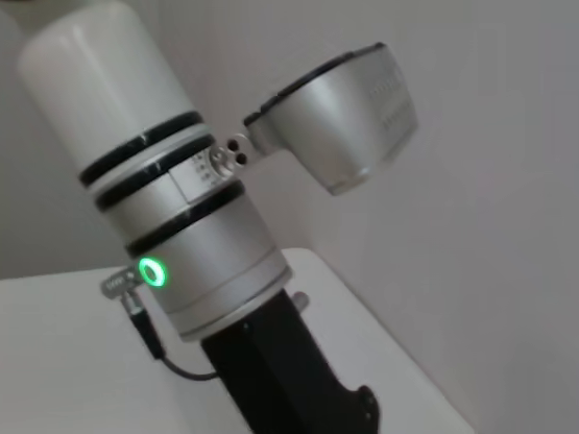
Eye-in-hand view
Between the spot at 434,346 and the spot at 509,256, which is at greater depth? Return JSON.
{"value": "spot at 434,346"}

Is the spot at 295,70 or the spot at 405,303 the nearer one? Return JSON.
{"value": "spot at 405,303"}

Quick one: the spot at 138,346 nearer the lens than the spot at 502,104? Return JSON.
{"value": false}

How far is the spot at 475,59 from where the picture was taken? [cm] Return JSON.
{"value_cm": 56.9}

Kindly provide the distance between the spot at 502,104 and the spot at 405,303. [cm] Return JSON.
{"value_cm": 25.4}

